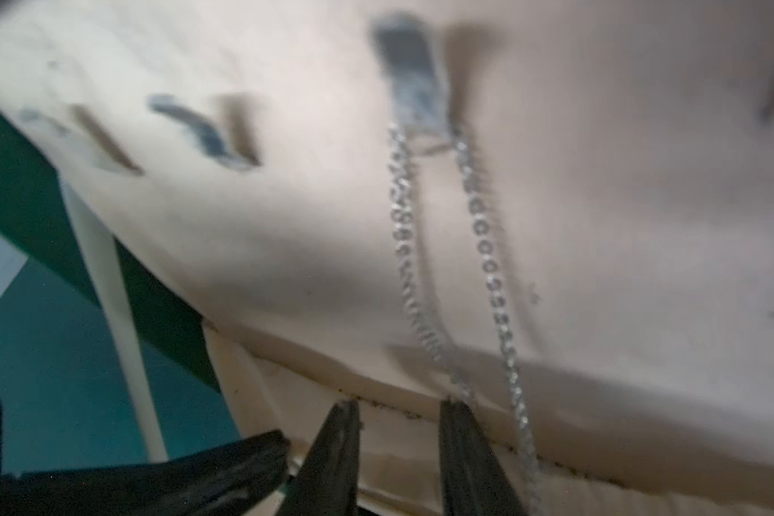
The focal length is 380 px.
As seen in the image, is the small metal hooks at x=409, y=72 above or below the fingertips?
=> above
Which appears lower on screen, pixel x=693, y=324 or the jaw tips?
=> the jaw tips
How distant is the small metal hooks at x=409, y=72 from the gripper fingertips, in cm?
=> 8.0 cm
